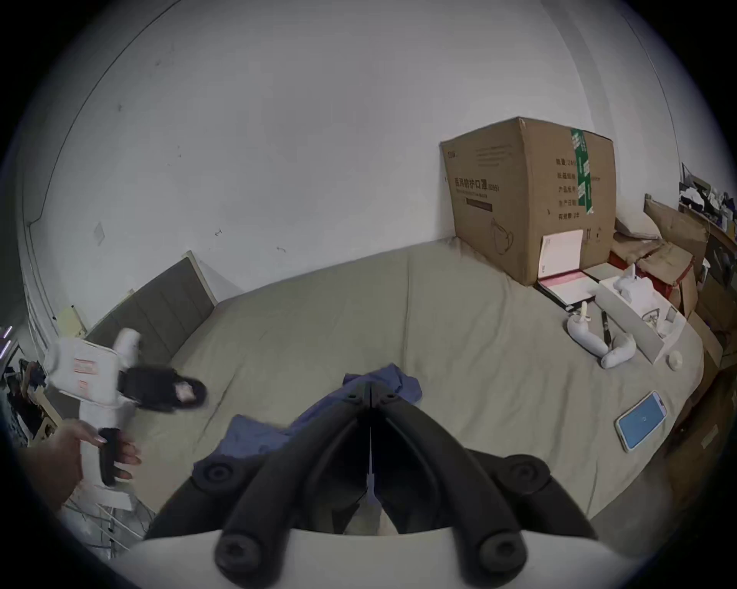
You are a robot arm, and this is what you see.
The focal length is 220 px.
what is distance of the surface at x=305, y=257 to the camera
Measure in m.
1.118
Estimate depth: the surface at x=408, y=200. Measure in m.
1.012
What depth does the camera see the surface at x=487, y=372 at? Measure in m.
0.373
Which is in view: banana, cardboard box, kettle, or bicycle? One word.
Box
How do the surface at x=509, y=192 and the point at x=255, y=433 compare, which is closer to the camera?
point at x=255, y=433
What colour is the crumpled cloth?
The crumpled cloth is dark blue.
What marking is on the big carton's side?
Dark printed Chinese characters
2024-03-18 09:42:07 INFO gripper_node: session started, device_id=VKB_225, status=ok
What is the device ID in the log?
The device ID is VKB_225.
